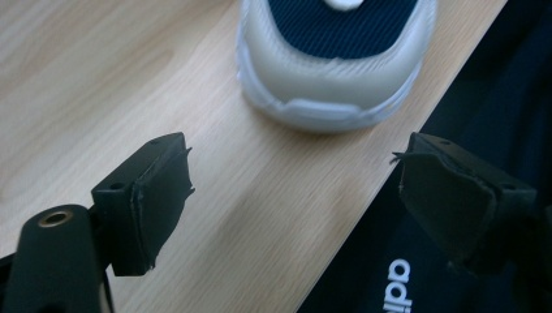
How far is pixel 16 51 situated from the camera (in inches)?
6.08

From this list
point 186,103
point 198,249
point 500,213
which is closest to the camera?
point 500,213

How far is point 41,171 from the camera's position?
13.2 cm

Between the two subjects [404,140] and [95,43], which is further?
[95,43]

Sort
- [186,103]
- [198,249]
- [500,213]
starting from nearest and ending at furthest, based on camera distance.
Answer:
[500,213]
[198,249]
[186,103]

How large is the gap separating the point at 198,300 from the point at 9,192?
102mm

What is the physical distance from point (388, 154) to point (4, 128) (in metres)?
0.189

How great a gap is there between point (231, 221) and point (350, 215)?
0.171ft

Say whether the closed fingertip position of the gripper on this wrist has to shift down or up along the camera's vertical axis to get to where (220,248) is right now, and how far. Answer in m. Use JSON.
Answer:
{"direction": "down", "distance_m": 0.044}

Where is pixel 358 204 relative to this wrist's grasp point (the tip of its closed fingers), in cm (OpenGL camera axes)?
(3.2, -2.6, -1.7)

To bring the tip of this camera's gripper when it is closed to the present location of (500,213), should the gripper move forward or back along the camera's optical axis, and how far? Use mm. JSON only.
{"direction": "back", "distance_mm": 41}

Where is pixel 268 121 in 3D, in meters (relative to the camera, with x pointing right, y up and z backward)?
(-0.004, 0.017, -0.138)

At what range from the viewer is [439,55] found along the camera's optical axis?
14.9 cm

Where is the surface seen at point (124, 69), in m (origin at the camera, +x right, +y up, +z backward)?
(-0.081, 0.046, -0.150)

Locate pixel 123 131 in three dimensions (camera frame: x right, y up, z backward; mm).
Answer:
(-75, 13, -138)

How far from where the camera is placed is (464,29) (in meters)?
0.154

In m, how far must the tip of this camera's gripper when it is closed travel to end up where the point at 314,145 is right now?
0.029

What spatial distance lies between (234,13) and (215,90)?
0.167ft

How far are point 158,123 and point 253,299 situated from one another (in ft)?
0.303

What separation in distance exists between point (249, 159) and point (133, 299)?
2.94 inches

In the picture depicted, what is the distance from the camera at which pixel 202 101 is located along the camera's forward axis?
0.143 meters

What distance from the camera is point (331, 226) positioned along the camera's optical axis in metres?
0.122

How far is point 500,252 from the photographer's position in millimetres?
70

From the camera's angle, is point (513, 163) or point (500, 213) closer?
point (500, 213)

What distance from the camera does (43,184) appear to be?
5.12 inches

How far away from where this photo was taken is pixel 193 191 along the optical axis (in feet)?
0.418

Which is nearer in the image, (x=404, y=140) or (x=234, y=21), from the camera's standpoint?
(x=404, y=140)
